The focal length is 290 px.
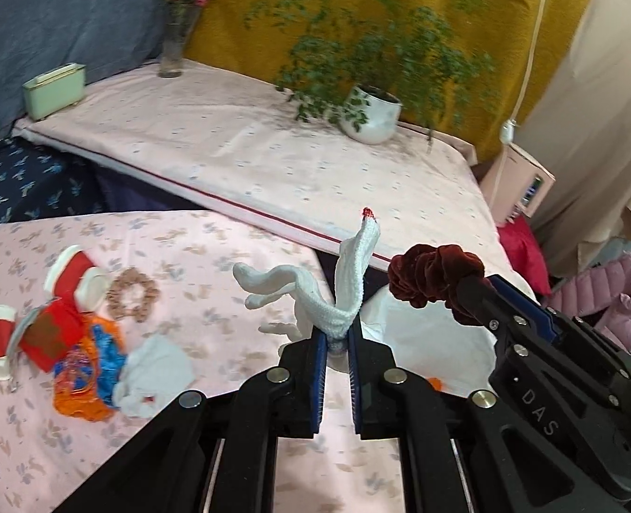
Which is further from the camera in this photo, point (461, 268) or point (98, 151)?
point (98, 151)

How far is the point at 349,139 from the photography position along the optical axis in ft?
2.357

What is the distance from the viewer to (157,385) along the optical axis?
23.1 cm

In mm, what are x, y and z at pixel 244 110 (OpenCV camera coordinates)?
(-195, -387, 684)

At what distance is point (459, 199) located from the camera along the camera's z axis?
67.3 centimetres

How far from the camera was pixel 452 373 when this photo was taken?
457 mm

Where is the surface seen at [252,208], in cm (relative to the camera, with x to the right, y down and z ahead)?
(-9.9, -7.5, 44.0)

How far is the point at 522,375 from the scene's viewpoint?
73mm

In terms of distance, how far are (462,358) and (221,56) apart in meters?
1.234

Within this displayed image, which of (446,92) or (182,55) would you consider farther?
(182,55)

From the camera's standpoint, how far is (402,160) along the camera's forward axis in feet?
2.362

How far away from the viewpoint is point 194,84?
2.513 feet

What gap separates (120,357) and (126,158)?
375 mm

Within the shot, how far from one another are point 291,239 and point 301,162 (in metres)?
0.198

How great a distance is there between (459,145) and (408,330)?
2.373 feet

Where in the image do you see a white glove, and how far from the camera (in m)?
[337,319], 0.109 m

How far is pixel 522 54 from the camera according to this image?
0.525m

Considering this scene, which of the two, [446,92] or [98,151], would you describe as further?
[446,92]
